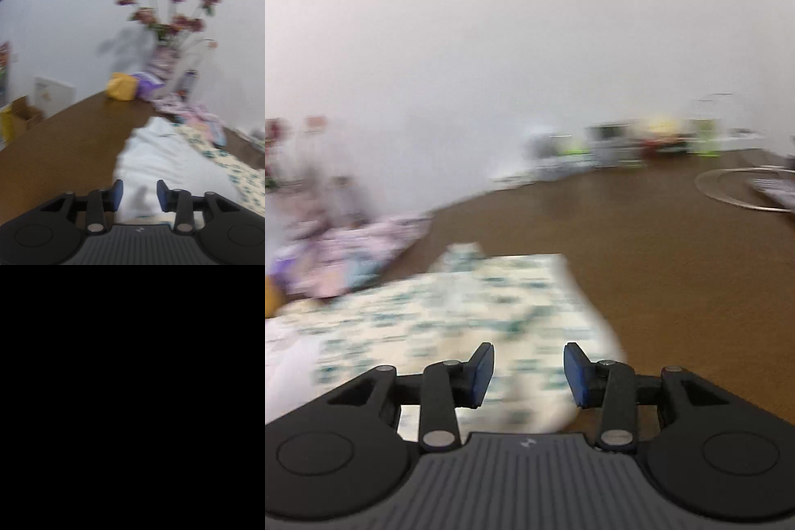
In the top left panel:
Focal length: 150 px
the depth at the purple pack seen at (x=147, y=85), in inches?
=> 21.8in
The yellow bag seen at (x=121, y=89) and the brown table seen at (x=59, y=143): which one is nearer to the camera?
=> the brown table
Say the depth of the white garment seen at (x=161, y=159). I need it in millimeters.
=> 290mm
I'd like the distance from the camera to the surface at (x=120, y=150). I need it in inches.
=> 11.3in
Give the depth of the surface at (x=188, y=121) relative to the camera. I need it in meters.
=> 0.467m
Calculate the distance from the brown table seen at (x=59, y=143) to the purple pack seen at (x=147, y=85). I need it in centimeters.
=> 40.3cm
